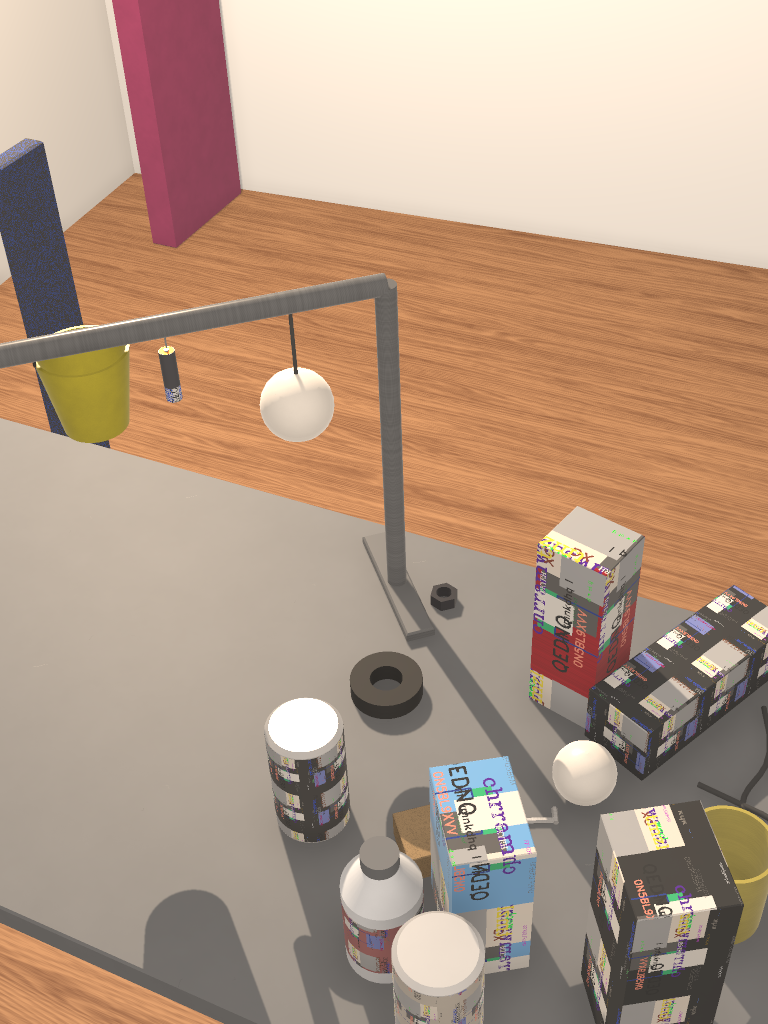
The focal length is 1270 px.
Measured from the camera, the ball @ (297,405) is 112.9 cm away.
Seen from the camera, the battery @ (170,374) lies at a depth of 109.3 cm.
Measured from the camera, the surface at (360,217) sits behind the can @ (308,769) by 285.3 cm.
